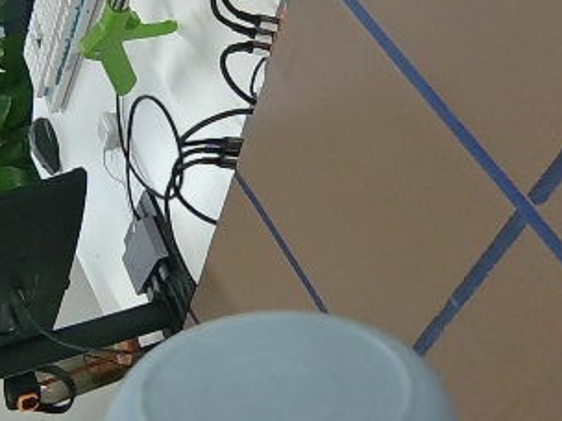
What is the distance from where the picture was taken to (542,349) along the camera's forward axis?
1.654 ft

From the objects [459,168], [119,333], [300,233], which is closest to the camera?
[459,168]

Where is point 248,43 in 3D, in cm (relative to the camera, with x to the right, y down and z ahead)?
(-2.9, -14.8, 74.9)

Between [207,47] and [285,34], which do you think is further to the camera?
[207,47]

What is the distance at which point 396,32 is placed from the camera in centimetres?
53.4

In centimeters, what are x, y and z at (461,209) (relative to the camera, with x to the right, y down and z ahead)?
(10.8, -0.1, 53.0)

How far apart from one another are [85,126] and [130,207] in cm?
17.3

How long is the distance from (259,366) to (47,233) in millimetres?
883

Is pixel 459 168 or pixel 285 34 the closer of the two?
pixel 459 168

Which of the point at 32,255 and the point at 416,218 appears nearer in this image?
the point at 416,218

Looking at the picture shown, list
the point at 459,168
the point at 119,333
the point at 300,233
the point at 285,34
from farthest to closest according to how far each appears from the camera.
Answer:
the point at 119,333
the point at 300,233
the point at 285,34
the point at 459,168

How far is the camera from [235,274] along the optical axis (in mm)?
826

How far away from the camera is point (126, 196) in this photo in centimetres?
122.8

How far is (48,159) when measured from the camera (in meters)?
1.489

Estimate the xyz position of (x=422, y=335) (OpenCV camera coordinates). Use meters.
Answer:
(0.096, 0.085, 0.598)

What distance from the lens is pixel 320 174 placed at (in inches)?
25.61

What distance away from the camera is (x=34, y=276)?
1044mm

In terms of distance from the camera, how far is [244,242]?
792mm

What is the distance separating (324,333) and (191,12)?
31.83 inches

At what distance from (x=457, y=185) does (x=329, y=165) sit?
0.132 metres

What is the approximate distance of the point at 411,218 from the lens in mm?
573

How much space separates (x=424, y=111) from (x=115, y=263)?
0.914 meters

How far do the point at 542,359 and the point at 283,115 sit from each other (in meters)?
0.272
